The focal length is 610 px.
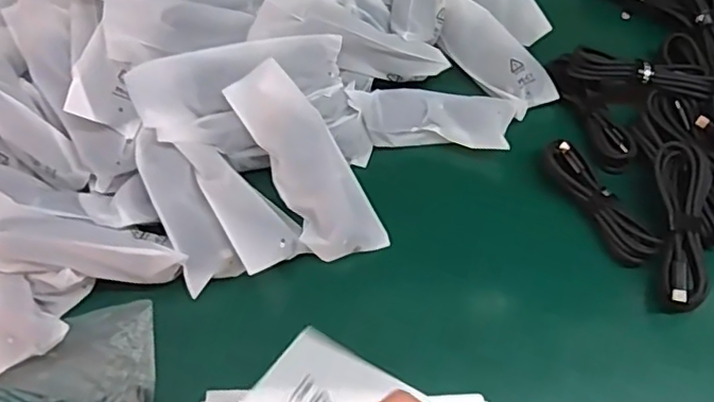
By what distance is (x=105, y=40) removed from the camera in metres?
0.439

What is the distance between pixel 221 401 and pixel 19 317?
14.0 cm

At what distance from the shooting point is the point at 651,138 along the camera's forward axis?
0.430 m

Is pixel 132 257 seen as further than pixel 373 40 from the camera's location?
No

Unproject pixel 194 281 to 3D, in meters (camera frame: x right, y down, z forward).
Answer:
(-0.108, 0.054, 0.426)

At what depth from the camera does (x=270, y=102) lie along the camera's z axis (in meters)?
0.441

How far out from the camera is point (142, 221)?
0.445m

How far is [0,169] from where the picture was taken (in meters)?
0.451

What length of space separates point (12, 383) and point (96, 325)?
57 mm

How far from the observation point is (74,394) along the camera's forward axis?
1.360 ft

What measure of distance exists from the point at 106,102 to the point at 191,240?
0.366 ft

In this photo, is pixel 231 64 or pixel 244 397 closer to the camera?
pixel 244 397

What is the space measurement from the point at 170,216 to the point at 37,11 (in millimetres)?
175

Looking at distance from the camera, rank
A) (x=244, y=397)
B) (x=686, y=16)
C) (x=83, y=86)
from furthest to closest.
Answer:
(x=686, y=16) → (x=83, y=86) → (x=244, y=397)

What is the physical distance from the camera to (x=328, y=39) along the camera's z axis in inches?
18.41

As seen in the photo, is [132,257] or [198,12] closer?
[132,257]

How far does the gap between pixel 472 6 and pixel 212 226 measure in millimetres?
266

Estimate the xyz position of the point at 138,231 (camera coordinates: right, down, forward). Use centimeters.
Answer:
(-15.1, 2.1, 44.3)

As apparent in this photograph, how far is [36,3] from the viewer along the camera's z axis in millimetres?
452

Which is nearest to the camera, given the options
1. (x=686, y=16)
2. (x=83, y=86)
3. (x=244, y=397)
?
(x=244, y=397)

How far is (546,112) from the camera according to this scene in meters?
0.479

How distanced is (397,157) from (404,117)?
32mm

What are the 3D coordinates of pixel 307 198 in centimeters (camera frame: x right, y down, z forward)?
(-3.4, -0.2, 43.0)
